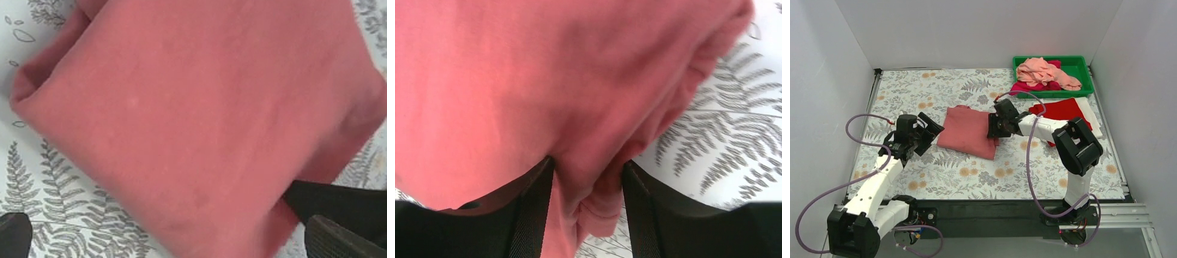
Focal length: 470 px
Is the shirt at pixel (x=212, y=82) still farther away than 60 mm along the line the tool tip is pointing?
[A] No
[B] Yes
[B] Yes
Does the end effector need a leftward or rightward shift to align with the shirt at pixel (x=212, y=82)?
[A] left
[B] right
[B] right
